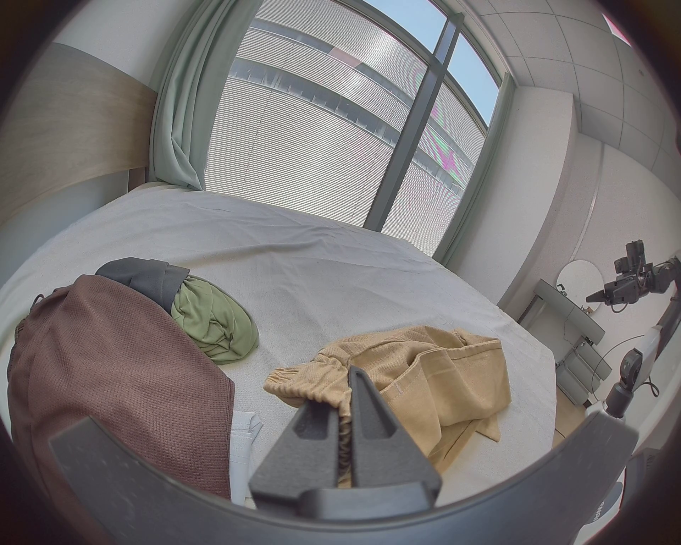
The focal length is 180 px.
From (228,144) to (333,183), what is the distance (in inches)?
28.30

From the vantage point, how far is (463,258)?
181.4 cm

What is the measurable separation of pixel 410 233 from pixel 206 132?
1.750 metres

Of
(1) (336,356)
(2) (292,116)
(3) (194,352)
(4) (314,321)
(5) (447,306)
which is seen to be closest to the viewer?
(1) (336,356)

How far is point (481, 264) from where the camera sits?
1658 mm

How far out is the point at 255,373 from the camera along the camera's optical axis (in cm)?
19.5

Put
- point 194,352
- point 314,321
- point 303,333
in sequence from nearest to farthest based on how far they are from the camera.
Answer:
point 194,352, point 303,333, point 314,321

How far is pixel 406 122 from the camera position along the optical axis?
117.9 centimetres

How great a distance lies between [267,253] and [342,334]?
0.287 meters

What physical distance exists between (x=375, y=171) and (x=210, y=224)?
1250mm

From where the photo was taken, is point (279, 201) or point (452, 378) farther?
point (279, 201)

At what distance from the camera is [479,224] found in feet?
5.489

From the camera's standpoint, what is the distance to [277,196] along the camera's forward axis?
1.091 m

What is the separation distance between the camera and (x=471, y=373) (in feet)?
0.657

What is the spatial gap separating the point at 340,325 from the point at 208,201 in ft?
2.586

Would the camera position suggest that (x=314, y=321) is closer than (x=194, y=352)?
No

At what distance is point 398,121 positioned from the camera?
115.2 centimetres

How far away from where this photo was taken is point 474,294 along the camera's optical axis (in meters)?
0.921

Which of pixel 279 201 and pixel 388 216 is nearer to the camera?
pixel 279 201

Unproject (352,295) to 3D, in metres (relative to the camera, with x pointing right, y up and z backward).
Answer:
(0.030, -0.054, -0.436)

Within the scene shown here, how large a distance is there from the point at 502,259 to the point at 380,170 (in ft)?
4.924

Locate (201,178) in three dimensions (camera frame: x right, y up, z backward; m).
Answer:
(-0.730, 0.501, -0.761)

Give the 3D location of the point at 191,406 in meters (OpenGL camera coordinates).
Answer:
(-0.131, -0.118, -0.112)
